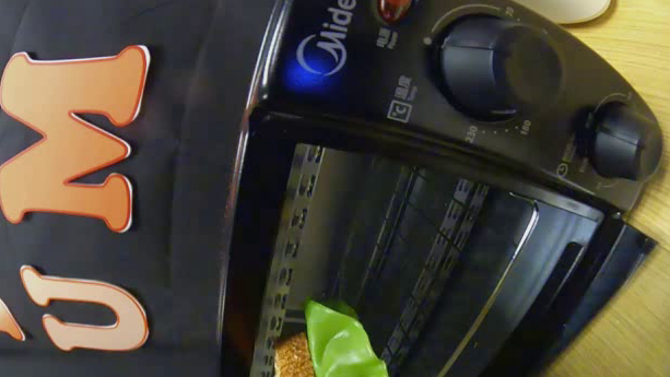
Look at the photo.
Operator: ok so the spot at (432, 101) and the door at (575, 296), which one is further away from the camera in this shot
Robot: The door at (575, 296)
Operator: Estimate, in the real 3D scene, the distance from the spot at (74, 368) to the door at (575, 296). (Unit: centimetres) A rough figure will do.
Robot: 112 centimetres
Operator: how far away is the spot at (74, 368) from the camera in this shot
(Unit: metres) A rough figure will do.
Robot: 0.68 metres
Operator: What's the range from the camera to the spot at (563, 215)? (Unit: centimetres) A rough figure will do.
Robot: 14 centimetres
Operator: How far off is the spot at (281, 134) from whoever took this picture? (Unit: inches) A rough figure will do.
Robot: 3 inches
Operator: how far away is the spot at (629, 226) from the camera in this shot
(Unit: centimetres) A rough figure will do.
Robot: 12 centimetres
